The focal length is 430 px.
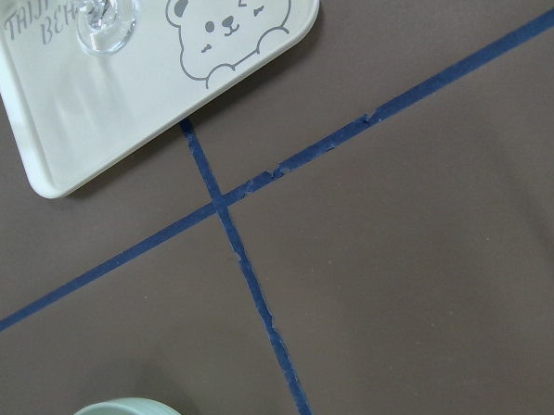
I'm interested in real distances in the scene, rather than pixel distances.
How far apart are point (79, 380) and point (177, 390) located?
0.107m

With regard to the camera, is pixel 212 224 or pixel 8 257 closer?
pixel 212 224

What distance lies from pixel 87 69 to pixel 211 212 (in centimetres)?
18.5

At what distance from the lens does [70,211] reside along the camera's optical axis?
0.402m

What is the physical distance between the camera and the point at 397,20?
0.294 meters

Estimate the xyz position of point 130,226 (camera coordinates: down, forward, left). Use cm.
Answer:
(1.7, 37.6, 12.8)

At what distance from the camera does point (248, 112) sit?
33.5 cm

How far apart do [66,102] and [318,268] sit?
11.21 inches

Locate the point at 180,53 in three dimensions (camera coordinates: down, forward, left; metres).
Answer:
(-0.128, 0.358, 0.080)

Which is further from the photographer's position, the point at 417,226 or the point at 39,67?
the point at 39,67

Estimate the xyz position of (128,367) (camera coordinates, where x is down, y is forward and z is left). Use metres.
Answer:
(0.139, 0.373, 0.129)

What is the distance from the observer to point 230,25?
1.118 feet

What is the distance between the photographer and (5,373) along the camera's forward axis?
0.430 metres

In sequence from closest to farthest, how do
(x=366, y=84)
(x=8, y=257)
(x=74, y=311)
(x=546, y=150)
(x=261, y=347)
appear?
(x=546, y=150), (x=366, y=84), (x=261, y=347), (x=74, y=311), (x=8, y=257)

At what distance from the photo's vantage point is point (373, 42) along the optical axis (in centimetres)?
30.0

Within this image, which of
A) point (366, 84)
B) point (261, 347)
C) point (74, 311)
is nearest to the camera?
point (366, 84)

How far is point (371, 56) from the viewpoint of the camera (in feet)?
0.984

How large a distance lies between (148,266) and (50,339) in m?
0.136

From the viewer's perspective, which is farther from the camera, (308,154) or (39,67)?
(39,67)

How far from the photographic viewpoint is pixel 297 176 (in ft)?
1.045

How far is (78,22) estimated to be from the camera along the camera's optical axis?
1.318 feet

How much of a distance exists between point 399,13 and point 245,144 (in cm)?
14.4

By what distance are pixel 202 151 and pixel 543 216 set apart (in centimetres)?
24.6
